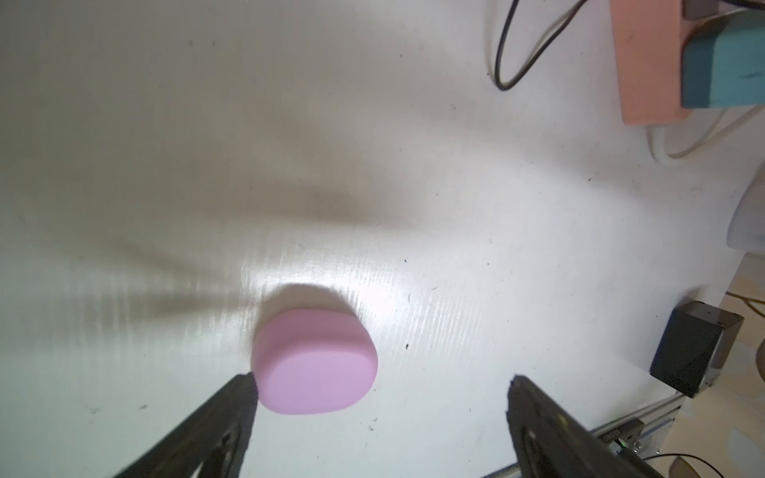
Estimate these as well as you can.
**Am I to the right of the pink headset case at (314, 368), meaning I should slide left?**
yes

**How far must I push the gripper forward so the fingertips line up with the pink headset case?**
0.015 m

